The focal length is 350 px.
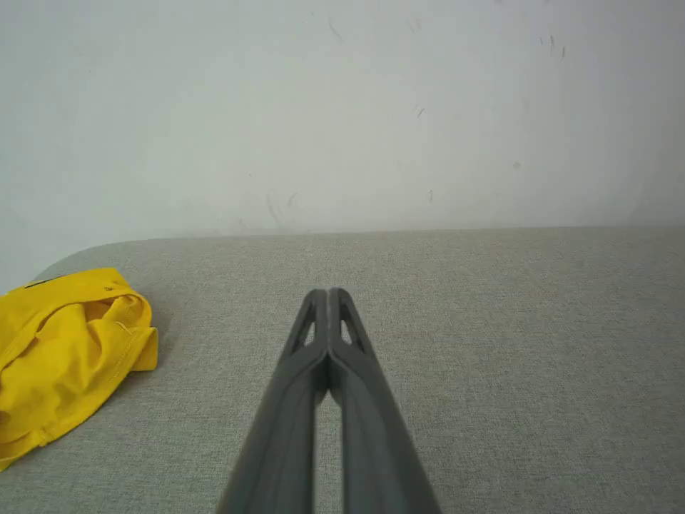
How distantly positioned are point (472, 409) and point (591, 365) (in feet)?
0.330

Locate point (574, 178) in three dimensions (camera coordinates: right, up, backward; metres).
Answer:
(0.357, 0.122, -0.537)

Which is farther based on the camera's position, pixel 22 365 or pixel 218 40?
pixel 218 40

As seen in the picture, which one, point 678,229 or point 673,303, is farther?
point 678,229

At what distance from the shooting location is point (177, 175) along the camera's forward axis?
557 mm

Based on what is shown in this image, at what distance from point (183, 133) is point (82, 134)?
0.519ft

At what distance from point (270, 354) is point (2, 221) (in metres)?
0.662

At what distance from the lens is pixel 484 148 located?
20.36 inches

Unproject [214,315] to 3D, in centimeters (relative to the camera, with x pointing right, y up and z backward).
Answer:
(-11.7, -5.3, -32.4)

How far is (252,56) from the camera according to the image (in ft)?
1.496

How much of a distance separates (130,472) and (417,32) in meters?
0.521

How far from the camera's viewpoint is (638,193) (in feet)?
1.794

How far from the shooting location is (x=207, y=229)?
0.614m

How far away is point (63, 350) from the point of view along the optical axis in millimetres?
248

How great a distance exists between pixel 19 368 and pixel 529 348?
37.4 centimetres

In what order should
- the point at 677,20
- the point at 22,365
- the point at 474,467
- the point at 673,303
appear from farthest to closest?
the point at 677,20 → the point at 673,303 → the point at 22,365 → the point at 474,467

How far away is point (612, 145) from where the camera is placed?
50.7cm

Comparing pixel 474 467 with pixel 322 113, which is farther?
pixel 322 113

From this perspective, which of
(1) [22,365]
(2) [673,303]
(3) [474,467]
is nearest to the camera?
(3) [474,467]

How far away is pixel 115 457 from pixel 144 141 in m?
0.456

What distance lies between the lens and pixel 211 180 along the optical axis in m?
0.560

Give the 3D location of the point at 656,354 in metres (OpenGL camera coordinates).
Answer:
(0.235, -0.073, -0.259)

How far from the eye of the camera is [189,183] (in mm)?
565
